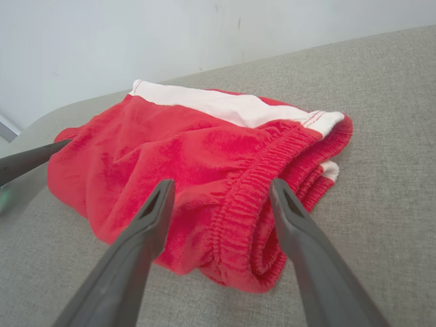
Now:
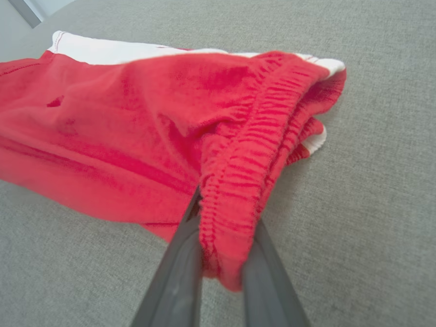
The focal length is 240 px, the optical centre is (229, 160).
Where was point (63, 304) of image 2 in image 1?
out of view
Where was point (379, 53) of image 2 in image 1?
hidden
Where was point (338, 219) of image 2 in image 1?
[229, 321]
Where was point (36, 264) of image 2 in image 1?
out of view
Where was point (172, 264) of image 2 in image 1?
on the gripper
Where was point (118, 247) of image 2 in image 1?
out of view
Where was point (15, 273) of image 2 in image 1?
out of view
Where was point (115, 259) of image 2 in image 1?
out of view
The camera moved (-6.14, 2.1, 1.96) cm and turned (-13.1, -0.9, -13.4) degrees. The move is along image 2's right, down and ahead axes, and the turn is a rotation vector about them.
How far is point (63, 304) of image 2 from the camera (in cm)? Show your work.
In image 1: out of view, so can't triangulate
Depth ≈ 12.9 cm
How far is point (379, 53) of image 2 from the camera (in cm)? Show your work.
In image 1: hidden, so can't triangulate
Depth ≈ 14.9 cm
